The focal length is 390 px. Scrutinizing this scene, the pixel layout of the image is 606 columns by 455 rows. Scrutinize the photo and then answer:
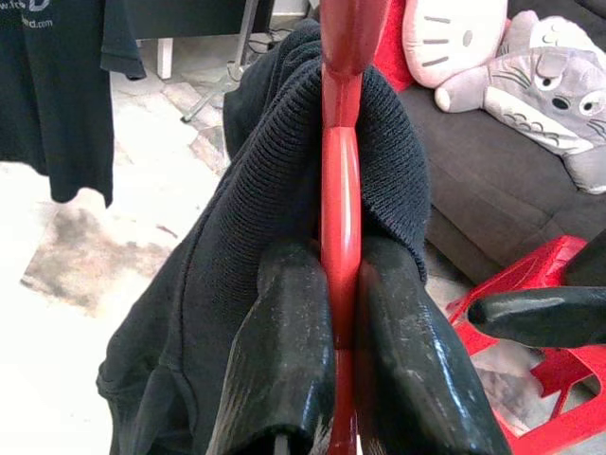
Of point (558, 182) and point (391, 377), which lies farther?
point (558, 182)

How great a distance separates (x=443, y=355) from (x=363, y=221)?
4.4 centimetres

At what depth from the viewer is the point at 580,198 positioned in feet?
3.24

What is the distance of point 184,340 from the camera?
0.452 ft

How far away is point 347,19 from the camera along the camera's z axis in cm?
6.5

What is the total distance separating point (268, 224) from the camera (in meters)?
0.10

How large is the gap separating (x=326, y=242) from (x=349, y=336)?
0.02m

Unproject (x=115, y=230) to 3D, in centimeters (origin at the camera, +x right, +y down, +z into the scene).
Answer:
(-48.2, 1.3, 96.0)

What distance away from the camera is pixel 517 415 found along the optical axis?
1009 millimetres

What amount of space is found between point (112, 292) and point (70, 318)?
0.313 ft

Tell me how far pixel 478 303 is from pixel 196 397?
134mm

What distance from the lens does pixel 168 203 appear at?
1063 millimetres

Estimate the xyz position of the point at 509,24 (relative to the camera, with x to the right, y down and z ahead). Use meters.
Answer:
(0.608, -0.603, 1.143)

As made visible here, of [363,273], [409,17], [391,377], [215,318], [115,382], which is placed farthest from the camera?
[409,17]

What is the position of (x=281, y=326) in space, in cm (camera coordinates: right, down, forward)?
(-0.4, 1.6, 6.0)

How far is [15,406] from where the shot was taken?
693 mm

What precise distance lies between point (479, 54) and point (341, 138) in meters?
1.14

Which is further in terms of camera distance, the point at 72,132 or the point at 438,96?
the point at 438,96

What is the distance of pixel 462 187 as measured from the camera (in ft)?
3.40

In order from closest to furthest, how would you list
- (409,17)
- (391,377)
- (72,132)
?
(391,377) < (72,132) < (409,17)

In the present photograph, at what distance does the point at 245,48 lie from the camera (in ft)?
3.32

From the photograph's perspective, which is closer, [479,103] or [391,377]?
[391,377]

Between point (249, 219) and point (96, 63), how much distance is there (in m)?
0.66
